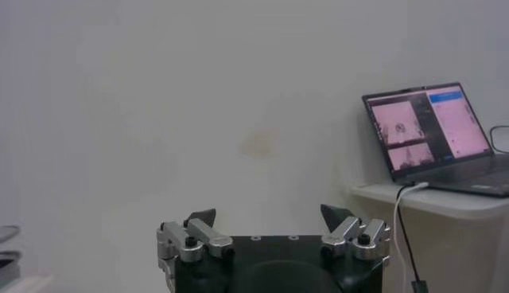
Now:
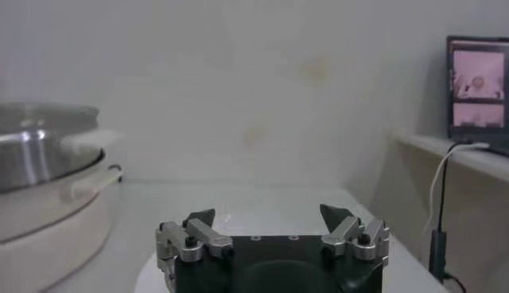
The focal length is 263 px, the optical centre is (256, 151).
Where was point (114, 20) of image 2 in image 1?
[44, 141]
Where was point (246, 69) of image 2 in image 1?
[191, 161]
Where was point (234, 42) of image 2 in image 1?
[173, 138]
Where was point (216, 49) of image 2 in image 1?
[157, 148]
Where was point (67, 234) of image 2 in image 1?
out of view
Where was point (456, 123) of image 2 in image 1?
[395, 168]
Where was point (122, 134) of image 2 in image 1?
[62, 259]
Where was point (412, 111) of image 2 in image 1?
[356, 164]
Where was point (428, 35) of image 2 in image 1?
[346, 98]
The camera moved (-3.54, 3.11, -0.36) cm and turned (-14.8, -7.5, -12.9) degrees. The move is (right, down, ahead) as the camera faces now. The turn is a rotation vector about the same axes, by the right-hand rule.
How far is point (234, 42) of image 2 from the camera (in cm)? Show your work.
Same point in image 1: (173, 138)
Lens distortion: small
With the camera's turn undone = (173, 138) rotated by (14.8, 7.5, 12.9) degrees = (219, 54)
Parallax in x = 219 - 234 = -15 px
Pixels from centre = 219 - 256 = -37 px
Depth = (focal length * move right - pixels from centre * move ahead) / parallax = (263 * (-3.54) - (-37) * (-0.36)) / (-15) = (-931.02 - 13.32) / (-15) = -944.34 / (-15) = 63.0 cm
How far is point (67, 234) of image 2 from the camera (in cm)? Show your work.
Same point in image 1: out of view, so can't triangulate
Estimated depth ≈ 35.7 cm
